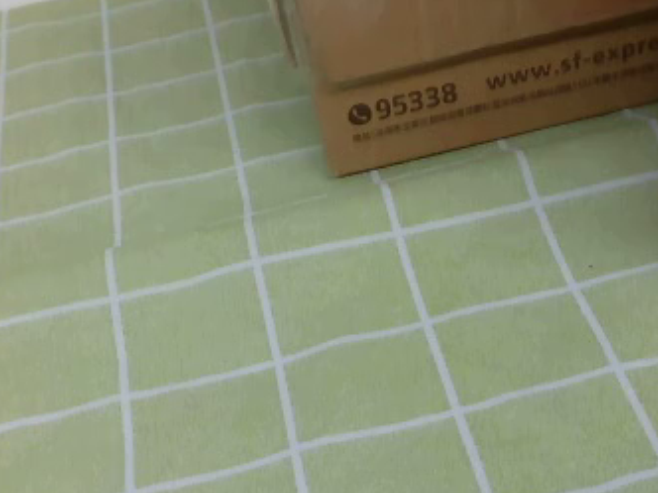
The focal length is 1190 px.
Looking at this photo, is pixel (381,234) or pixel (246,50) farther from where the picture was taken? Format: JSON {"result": "pixel (246,50)"}
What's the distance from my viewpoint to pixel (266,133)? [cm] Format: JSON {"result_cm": 49}
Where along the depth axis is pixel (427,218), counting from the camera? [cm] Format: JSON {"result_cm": 42}
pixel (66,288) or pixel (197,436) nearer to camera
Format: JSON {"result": "pixel (197,436)"}
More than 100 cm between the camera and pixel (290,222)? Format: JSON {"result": false}
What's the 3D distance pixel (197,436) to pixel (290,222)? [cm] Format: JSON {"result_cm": 11}
